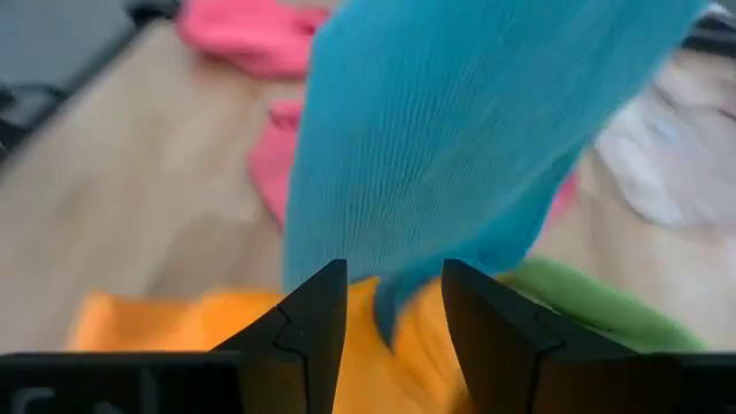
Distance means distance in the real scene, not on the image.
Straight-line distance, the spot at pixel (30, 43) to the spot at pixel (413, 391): 47cm.
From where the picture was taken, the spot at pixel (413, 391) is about 18cm away.
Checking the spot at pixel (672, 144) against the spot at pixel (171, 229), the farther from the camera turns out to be the spot at pixel (672, 144).
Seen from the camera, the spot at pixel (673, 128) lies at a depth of 40cm.
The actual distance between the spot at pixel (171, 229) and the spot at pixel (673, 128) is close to 50cm.
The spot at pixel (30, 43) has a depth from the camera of 36cm.
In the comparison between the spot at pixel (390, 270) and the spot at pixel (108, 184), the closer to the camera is the spot at pixel (390, 270).
